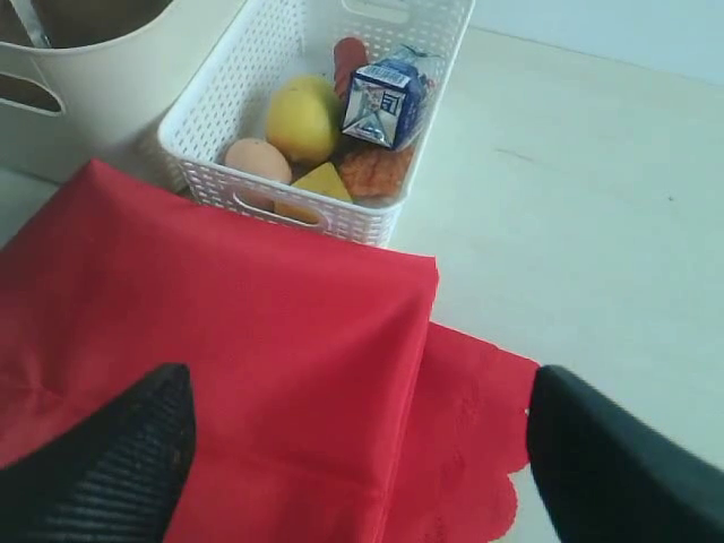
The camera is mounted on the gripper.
closer to viewer the lemon seen at [301, 112] vs the folded cloth seen at [227, 307]: The folded cloth.
the milk carton seen at [381, 103] camera range: 0.361 m.
camera-to-egg seen at [256, 160] distance: 0.368 m.
pixel [715, 250] depth: 0.401 m.
pixel [380, 95] depth: 0.359 m.
